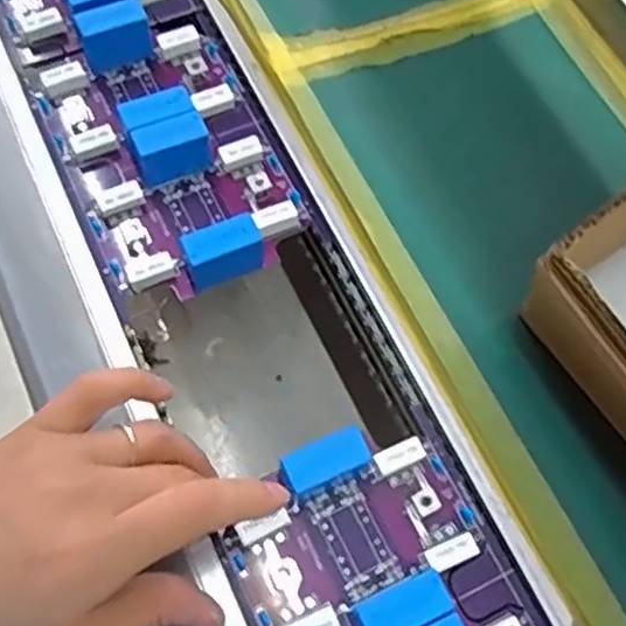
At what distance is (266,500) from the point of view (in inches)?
10.60

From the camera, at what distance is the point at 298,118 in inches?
15.45

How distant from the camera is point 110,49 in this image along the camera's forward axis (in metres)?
0.401

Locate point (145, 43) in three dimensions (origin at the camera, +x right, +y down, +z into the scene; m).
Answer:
(-0.093, -0.147, 0.409)

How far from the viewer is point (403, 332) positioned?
0.351 metres

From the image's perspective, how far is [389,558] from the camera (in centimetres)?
31.1

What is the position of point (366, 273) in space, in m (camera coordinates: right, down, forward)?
(0.025, -0.018, 0.363)

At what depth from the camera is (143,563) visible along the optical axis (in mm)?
239

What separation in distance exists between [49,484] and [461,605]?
176 millimetres

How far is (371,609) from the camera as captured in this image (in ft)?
0.907

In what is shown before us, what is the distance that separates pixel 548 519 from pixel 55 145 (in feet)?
0.988

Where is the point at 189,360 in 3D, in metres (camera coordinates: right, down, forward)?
(-0.076, 0.030, 0.452)

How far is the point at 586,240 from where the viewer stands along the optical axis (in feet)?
0.979

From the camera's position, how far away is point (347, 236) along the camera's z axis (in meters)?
0.370

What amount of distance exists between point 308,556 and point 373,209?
165 millimetres
